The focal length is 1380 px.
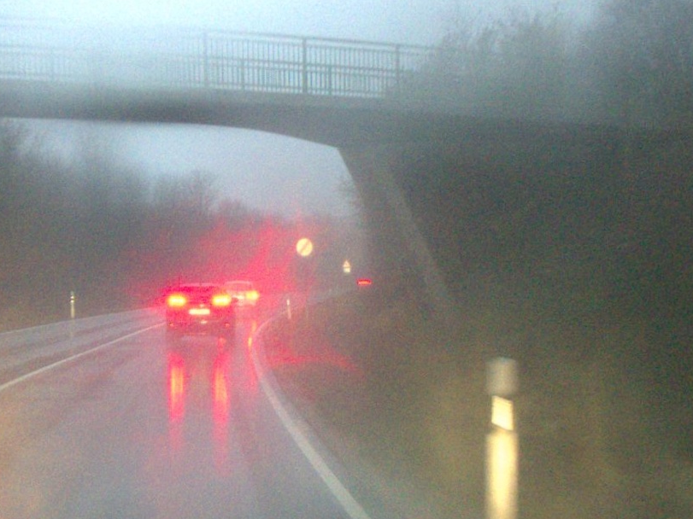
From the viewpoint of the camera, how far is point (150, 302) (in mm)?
33767

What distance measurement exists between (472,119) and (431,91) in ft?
4.77

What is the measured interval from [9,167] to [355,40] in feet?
151

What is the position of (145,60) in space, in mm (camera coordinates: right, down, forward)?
(-4821, -4577, 32918)

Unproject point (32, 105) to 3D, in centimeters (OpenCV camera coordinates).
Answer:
(-662, -311, 2861)

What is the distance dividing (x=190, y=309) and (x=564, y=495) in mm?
24536

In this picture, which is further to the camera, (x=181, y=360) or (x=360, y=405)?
(x=181, y=360)

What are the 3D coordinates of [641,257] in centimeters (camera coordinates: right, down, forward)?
(446, -3, 2167)

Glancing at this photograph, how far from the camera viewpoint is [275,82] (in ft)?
102

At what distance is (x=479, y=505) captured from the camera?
9.16 m

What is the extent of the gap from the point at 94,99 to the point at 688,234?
1376 cm

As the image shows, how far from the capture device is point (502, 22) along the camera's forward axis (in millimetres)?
46934

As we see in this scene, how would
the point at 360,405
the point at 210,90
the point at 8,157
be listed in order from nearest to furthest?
the point at 360,405 < the point at 210,90 < the point at 8,157

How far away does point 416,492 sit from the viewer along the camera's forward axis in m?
10.8

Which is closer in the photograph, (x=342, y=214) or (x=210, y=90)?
(x=210, y=90)

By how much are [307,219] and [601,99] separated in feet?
47.4

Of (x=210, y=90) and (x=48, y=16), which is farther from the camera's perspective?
(x=210, y=90)

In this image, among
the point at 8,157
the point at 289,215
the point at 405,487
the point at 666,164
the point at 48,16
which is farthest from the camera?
the point at 8,157

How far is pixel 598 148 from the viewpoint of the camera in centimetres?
3943

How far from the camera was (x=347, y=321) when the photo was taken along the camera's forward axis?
47.6 meters

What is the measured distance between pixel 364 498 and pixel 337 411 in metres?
7.60

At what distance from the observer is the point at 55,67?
31.9 m

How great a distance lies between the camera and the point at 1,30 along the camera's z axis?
2799 cm
